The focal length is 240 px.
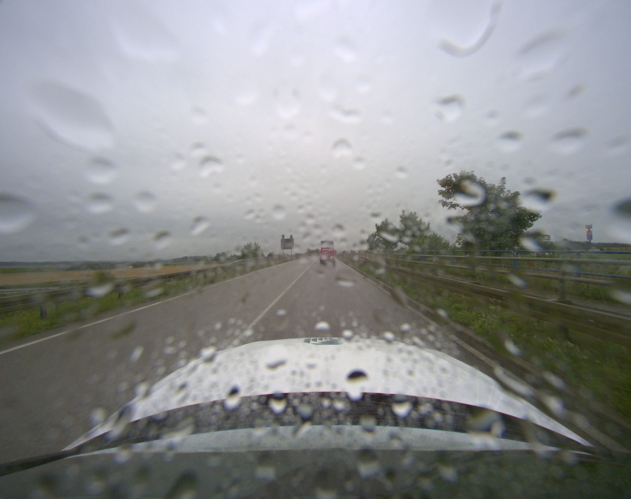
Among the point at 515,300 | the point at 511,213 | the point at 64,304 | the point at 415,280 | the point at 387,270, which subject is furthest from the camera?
the point at 511,213

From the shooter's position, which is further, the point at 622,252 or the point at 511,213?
the point at 511,213

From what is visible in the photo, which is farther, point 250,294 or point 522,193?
point 522,193

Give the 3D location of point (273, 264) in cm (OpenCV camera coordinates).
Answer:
(-507, 179, 2603)

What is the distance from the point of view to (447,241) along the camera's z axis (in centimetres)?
2144

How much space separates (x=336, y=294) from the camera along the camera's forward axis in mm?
8206

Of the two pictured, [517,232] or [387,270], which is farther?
[517,232]

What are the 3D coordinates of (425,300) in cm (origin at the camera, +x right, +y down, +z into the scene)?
(270, 131, 602)

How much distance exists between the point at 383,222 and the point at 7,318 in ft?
125

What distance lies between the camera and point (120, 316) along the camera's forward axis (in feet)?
18.6

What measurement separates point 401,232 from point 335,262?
324 inches

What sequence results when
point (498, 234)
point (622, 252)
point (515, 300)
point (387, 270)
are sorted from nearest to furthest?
point (515, 300) < point (622, 252) < point (387, 270) < point (498, 234)

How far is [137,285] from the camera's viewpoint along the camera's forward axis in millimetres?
7586

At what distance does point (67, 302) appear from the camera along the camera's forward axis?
623 centimetres

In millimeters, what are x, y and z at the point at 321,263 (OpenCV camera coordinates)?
(146, 1750, 27066)

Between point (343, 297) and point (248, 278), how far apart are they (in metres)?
7.51

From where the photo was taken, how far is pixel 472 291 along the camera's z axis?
16.3 feet

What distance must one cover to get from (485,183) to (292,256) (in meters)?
34.0

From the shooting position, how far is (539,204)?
12.2 m

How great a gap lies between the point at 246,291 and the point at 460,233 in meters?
14.8

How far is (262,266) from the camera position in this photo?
22.0 meters

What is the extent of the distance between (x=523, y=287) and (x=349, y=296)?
19.4ft

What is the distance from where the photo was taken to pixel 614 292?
5.65 m
